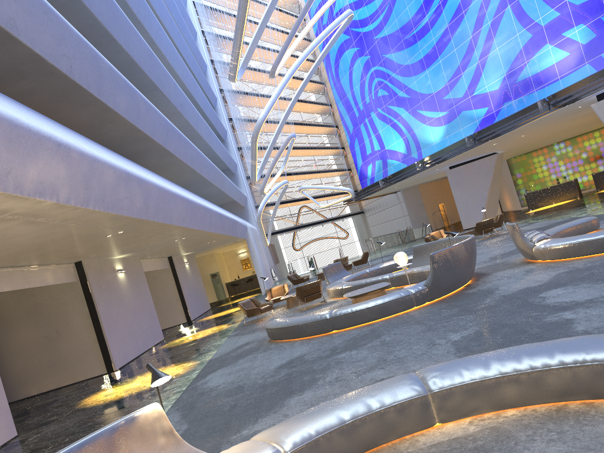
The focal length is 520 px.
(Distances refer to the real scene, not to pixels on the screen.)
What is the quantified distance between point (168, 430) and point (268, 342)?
7933mm

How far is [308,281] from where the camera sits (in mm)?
29252

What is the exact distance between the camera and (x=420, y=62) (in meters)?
29.8

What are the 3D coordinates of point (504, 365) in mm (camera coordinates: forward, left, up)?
(4447, -1723, -1030)

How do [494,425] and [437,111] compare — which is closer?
[494,425]

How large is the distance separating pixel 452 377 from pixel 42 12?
802 centimetres

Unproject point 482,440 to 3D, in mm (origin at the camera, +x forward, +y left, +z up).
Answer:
(4082, -1407, -1535)

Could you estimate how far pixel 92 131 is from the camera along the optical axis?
14693mm

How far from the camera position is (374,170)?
38.7 m

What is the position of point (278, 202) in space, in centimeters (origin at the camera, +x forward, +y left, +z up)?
(3535, 158, 286)

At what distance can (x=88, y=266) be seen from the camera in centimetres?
1572

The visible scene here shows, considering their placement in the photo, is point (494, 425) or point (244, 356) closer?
point (494, 425)

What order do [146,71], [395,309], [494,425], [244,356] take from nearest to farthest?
[494,425], [395,309], [244,356], [146,71]

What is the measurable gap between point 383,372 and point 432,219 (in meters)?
41.2

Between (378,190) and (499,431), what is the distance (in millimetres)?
33781

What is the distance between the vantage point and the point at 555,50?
69.8 ft

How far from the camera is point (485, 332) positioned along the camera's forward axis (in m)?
7.21

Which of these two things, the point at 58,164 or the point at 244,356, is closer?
the point at 58,164

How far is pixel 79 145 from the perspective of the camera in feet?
25.8

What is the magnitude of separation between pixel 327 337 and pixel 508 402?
247 inches

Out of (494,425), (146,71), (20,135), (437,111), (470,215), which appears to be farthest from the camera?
(470,215)

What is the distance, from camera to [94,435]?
3.85 m

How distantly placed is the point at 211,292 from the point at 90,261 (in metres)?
23.0
